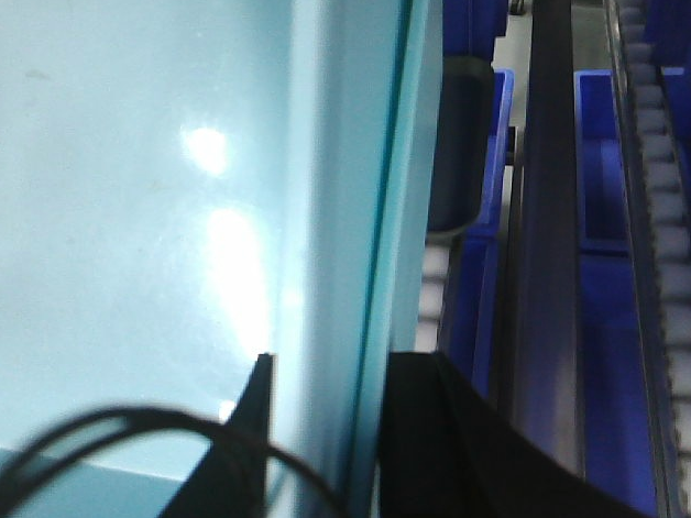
* **pixel x=643, y=210 to pixel x=485, y=87 straight line (inches):** 7.1
* **lens-to-pixel x=385, y=260 distance (inches):** 4.2
* **pixel x=485, y=87 z distance from camera (inches):** 20.4
* **deeper of pixel x=351, y=218 and pixel x=675, y=373:** pixel x=675, y=373
* **lens-to-pixel x=472, y=73 distance (inches):** 20.5
* **farther one between pixel x=58, y=45 and pixel x=643, y=210:** pixel x=643, y=210
* **pixel x=385, y=260 to pixel x=58, y=45 straight line (inches):** 5.5
